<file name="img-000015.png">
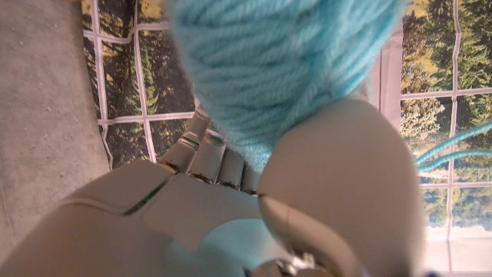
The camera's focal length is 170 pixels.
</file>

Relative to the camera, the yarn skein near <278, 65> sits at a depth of 0.071 metres.
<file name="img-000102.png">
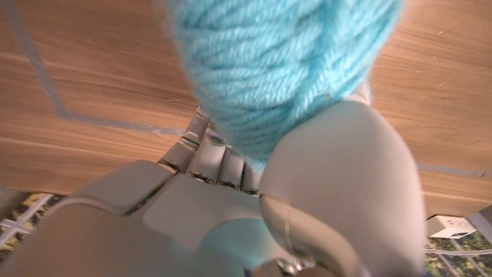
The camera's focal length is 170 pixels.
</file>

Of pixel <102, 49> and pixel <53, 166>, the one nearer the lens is pixel <102, 49>.
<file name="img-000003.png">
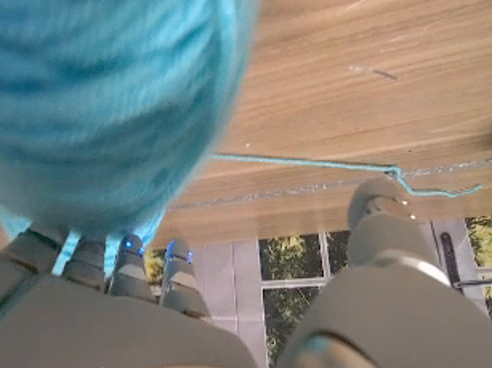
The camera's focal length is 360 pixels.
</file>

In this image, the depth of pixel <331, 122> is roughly 0.233 metres.
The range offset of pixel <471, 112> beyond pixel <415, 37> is 0.078 metres.
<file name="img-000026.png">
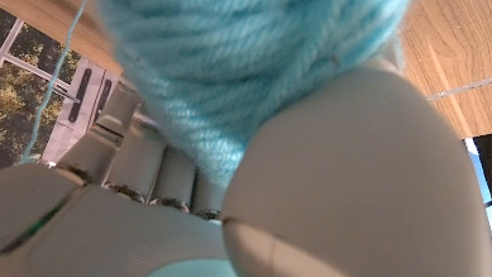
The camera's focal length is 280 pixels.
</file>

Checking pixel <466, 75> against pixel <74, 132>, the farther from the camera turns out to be pixel <466, 75>.
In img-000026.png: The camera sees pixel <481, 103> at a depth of 0.646 metres.
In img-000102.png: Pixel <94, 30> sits 0.237 metres from the camera.
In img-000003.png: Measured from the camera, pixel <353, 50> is 0.171 metres away.
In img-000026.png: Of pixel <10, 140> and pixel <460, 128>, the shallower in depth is pixel <10, 140>.
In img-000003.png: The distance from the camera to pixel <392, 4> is 0.149 metres.
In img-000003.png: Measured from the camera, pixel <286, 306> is 0.644 metres away.
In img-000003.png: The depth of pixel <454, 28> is 0.168 metres.
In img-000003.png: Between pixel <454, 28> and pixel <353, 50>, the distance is 0.038 metres.
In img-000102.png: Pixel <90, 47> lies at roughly 0.248 metres from the camera.
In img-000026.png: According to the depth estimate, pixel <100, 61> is 0.567 metres from the camera.
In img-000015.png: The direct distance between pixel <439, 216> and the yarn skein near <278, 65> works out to 0.595 metres.
